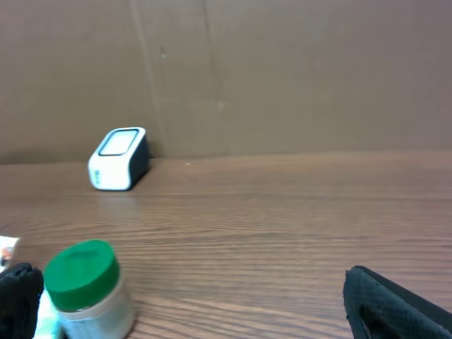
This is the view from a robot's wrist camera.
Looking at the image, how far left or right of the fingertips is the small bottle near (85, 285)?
0.095 m left, roughly.
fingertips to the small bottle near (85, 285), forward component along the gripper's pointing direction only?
0.116 m along the approach axis.
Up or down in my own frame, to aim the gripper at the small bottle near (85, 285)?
You'd move down.
